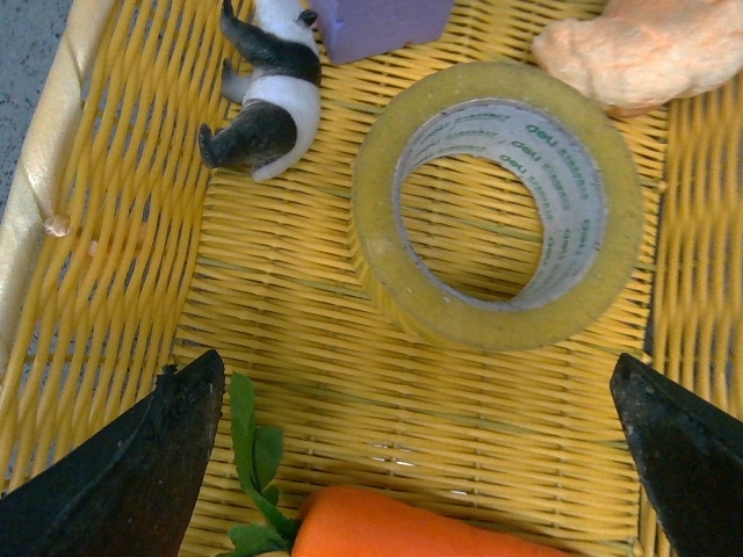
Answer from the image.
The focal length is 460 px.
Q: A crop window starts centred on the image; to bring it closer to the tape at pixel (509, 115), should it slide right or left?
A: right
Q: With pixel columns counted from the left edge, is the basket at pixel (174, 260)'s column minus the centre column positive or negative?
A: negative
